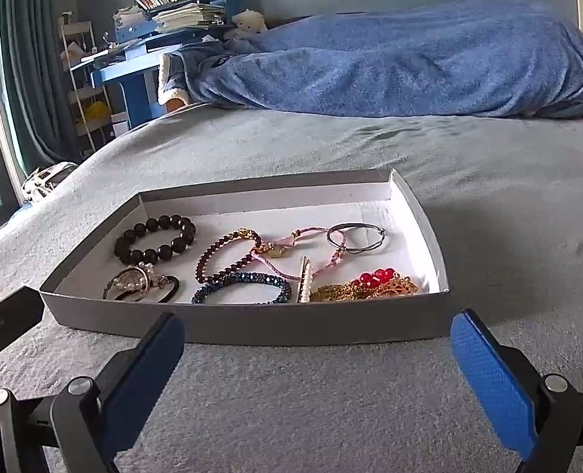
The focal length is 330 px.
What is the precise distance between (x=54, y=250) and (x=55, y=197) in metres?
0.23

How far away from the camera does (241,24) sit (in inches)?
56.53

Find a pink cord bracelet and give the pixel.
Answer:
(296, 248)

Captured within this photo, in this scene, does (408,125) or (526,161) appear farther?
(408,125)

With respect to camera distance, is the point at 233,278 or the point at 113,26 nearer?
the point at 233,278

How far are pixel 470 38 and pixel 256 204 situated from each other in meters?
0.85

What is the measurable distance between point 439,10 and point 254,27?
3.065ft

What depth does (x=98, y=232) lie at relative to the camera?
0.30 metres

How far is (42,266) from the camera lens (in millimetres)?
313

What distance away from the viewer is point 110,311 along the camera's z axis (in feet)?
0.65

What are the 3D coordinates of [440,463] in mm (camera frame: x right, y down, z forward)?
(66, 106, 115)

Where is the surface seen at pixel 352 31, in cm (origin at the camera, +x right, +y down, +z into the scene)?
(19.8, -69.9, 96.6)

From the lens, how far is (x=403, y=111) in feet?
2.65

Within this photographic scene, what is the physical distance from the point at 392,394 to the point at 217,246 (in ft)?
0.67

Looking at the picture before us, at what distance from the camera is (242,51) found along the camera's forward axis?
1.12m

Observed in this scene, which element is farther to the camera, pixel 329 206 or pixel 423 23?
pixel 423 23

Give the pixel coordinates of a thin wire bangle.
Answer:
(355, 237)

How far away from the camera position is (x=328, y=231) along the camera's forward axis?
29.0cm

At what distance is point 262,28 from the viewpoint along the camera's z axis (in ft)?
4.76
